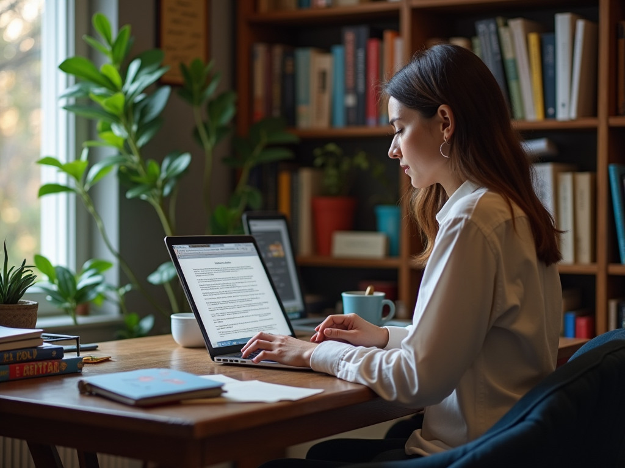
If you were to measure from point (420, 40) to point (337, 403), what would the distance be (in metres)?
1.87

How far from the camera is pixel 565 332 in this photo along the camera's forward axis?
105 inches

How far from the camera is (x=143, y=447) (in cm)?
114

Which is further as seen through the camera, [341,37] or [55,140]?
[341,37]

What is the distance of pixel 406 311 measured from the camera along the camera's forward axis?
2830 mm

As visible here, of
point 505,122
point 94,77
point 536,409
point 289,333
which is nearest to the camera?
point 536,409

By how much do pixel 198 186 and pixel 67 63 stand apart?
762mm

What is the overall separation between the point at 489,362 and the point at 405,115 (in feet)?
1.64

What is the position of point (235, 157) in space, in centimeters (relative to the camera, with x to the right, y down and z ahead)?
(-30, -30, 313)

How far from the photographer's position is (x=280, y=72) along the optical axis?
10.3 feet

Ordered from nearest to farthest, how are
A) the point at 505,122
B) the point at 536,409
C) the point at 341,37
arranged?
the point at 536,409 < the point at 505,122 < the point at 341,37

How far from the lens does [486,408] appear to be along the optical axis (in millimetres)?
1367

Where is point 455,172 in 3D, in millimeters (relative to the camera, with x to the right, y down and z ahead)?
(269, -116, 1512)

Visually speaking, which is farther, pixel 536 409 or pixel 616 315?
pixel 616 315

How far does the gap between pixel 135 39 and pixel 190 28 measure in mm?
267

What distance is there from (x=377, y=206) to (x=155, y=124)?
94 centimetres

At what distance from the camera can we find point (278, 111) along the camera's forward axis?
10.2 ft

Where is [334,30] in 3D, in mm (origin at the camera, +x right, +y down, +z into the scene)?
(91, -832, 3277)

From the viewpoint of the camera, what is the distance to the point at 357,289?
317 cm

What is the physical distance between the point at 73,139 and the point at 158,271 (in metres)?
0.54

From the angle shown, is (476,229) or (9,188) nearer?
(476,229)

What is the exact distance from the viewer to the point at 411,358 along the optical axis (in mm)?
1301

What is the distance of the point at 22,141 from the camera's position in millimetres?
2521
